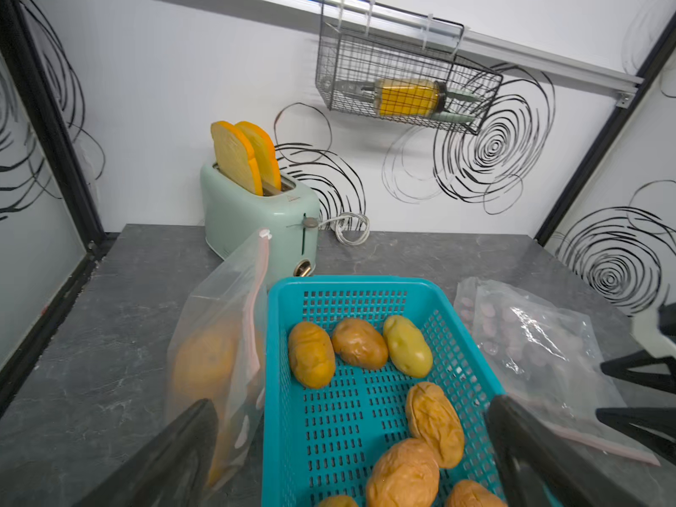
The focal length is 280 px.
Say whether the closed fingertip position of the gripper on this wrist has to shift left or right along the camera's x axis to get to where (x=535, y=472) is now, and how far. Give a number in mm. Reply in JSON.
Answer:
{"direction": "right", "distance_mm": 46}

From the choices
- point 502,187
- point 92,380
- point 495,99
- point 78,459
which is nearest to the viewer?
point 78,459

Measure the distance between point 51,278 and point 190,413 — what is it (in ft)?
1.958

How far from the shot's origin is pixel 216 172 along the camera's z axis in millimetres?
494

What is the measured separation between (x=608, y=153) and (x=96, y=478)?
117.9 cm

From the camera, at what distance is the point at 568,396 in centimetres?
44.5

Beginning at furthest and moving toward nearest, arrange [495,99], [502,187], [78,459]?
[502,187] > [495,99] > [78,459]

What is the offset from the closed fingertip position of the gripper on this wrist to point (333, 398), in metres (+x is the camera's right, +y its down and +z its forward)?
(-0.010, 0.135, 0.292)

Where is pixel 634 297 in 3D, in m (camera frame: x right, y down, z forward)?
(0.745, 0.103, 0.680)

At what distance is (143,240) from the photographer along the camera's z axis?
578 millimetres

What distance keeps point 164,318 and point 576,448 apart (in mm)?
630

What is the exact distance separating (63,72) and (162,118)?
0.465 ft

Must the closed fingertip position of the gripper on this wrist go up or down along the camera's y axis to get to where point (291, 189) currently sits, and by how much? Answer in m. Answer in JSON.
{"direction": "up", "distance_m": 0.153}

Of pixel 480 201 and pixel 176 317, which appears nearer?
pixel 176 317

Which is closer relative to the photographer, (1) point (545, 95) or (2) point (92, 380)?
(2) point (92, 380)

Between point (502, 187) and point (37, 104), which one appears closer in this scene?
point (37, 104)

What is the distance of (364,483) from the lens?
318 millimetres

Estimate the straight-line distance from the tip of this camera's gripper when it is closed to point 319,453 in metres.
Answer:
0.294

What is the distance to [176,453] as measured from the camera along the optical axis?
7.7 cm

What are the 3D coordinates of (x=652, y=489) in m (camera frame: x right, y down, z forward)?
(0.419, 0.294, 0.356)

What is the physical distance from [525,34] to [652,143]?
1.384 ft

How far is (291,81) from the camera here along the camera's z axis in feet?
1.811

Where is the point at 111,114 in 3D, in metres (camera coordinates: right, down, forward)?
(-0.405, -0.234, 0.529)

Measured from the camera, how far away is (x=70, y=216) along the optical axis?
1.799ft

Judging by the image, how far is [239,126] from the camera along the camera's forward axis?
478 mm

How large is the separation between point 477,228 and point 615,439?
1.805 ft

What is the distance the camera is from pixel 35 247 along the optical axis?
1.528ft
